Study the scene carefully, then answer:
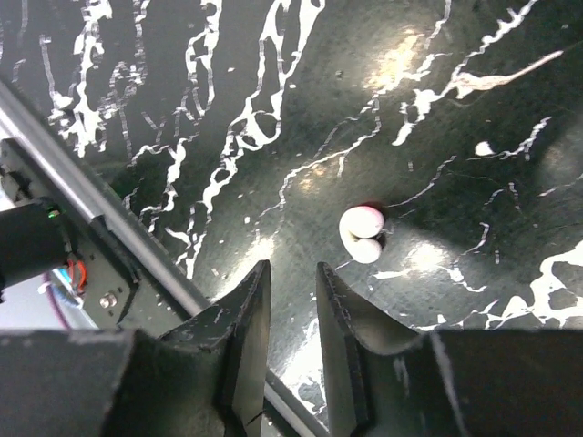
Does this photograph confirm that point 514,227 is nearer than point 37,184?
Yes

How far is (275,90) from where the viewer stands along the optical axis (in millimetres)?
182

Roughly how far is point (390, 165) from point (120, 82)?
0.192m

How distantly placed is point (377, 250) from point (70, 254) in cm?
28.2

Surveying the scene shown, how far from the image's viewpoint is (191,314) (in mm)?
286

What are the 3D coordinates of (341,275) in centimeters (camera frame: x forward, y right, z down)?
(19.6, 2.5, 2.9)

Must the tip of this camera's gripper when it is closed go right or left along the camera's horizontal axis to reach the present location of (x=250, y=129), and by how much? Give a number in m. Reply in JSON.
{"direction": "left", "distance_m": 0.023}

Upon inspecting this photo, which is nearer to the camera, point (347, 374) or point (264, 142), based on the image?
point (347, 374)

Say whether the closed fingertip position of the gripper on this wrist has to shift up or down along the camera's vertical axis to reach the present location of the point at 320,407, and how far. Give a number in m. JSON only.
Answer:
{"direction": "down", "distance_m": 0.105}

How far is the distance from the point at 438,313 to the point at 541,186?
0.243 feet

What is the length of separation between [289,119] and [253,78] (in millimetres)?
29

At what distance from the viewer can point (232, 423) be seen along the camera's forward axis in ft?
0.231

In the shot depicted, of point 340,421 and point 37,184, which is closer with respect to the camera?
point 340,421

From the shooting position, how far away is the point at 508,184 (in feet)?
0.464

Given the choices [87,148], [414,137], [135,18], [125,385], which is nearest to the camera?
[125,385]

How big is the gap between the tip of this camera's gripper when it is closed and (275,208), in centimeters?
6.3

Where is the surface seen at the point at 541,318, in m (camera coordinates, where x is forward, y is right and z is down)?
(0.151, 0.105, 0.041)

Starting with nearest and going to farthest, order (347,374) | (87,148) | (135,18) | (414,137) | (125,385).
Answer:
(125,385) < (347,374) < (414,137) < (135,18) < (87,148)

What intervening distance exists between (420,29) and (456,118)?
3.8 centimetres

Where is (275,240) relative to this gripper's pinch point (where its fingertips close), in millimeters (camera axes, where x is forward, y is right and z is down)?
(64, -10, -8)

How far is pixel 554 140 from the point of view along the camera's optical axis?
130mm

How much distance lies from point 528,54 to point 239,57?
0.131 meters

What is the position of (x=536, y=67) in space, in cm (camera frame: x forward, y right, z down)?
(12.6, 8.6, -5.5)

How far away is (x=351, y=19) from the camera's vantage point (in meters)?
0.153

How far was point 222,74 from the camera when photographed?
19.6cm

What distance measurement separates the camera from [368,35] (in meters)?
0.151

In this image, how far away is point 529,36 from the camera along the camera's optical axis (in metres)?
0.124
